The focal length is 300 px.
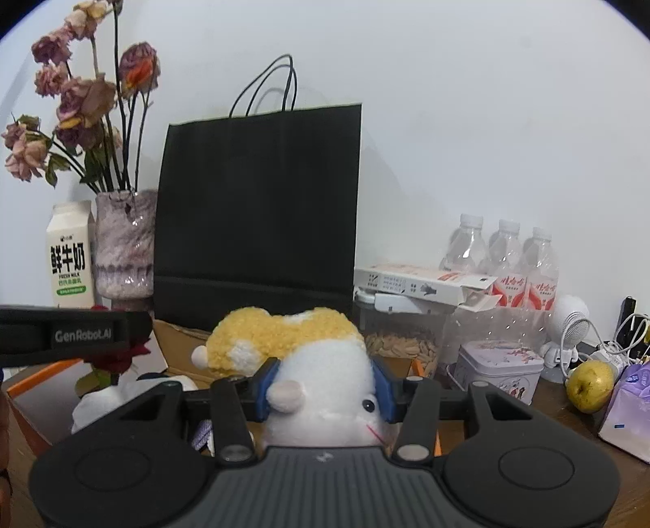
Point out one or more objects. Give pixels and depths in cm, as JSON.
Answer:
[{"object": "yellow-and-white plush hamster", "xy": [301, 349], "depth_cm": 14.0}]

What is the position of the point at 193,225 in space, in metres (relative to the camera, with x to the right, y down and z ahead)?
(-0.155, -0.079, 0.325)

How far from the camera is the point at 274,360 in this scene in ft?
0.432

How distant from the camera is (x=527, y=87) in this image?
319 millimetres

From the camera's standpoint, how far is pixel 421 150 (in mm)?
376

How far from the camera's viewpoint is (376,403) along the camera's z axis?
4.32 inches

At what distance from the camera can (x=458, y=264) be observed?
38.1 centimetres

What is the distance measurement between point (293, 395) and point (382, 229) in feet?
1.130

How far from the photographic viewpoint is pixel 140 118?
40.4cm

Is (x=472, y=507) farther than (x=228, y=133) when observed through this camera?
No

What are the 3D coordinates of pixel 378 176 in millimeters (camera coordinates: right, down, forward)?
(73, -162, 393)

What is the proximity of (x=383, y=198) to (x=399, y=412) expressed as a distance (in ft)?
1.161

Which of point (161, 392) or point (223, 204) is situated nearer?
point (161, 392)

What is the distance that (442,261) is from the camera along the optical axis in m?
0.405

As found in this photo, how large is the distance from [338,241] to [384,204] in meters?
0.143

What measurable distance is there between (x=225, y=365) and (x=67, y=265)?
0.351 metres

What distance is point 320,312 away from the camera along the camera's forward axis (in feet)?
0.566

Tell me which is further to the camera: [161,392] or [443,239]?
[443,239]
